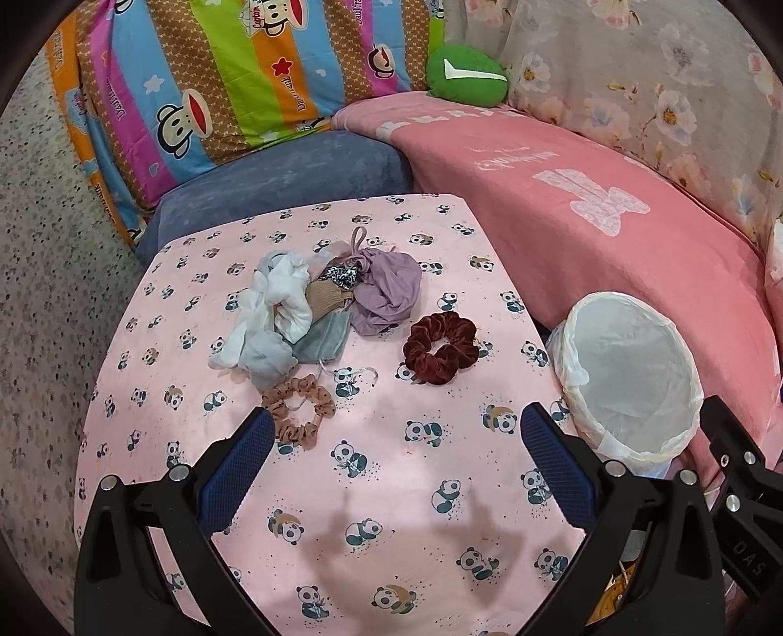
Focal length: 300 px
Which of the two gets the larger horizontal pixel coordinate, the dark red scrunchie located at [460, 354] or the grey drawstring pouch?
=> the dark red scrunchie
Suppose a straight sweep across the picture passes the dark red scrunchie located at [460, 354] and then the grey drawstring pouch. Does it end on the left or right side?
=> left
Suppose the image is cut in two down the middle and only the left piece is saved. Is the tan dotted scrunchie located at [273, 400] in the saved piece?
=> yes
